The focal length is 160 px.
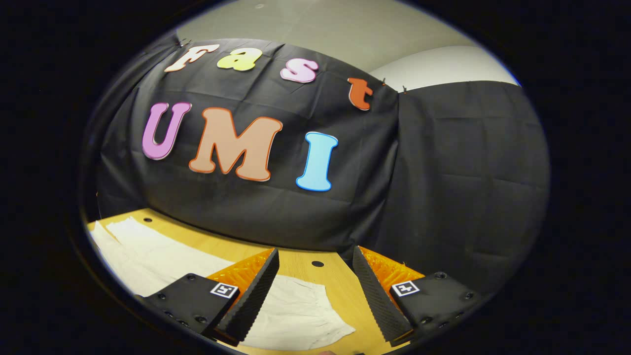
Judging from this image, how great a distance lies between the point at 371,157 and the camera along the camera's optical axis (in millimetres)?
793

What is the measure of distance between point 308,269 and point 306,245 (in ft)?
0.581

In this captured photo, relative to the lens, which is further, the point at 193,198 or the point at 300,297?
the point at 193,198

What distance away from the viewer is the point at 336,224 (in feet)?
2.458

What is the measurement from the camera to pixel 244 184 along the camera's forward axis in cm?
59.2

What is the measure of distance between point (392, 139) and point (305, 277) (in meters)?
0.970

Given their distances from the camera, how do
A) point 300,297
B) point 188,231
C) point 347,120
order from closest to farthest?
point 300,297
point 188,231
point 347,120

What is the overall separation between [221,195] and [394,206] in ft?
2.974

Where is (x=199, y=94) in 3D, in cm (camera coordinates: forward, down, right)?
(46.4, -45.3, -53.5)

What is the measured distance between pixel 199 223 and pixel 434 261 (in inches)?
46.56

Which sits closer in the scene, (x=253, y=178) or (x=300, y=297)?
(x=300, y=297)

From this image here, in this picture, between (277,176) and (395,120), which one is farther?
(395,120)

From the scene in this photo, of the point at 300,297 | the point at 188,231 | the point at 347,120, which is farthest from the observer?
the point at 347,120

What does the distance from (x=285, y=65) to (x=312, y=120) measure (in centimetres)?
39.5

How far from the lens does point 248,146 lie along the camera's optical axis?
57.7cm

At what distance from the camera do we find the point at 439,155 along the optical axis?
2.156 feet

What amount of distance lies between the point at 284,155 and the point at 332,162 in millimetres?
229

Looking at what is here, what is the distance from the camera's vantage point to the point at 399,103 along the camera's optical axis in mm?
904

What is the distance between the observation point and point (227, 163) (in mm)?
553

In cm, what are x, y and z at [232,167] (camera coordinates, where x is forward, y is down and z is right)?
(56.6, -6.1, -33.6)

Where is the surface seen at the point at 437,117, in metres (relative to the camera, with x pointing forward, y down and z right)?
(0.665, -0.438, 0.725)

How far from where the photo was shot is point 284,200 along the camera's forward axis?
0.646 m

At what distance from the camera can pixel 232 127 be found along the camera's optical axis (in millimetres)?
543
